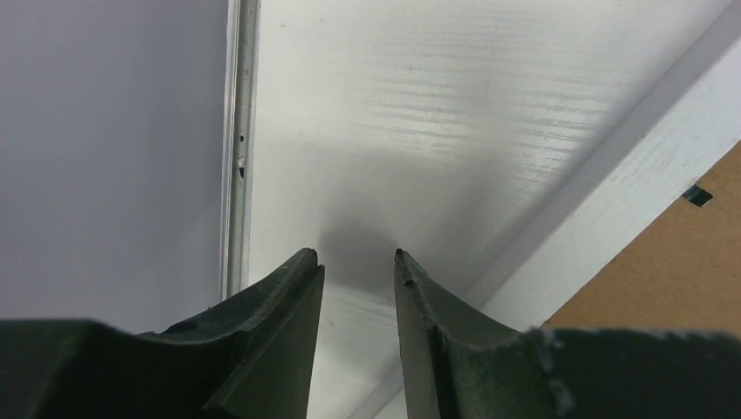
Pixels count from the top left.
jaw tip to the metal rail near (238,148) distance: 70 millimetres
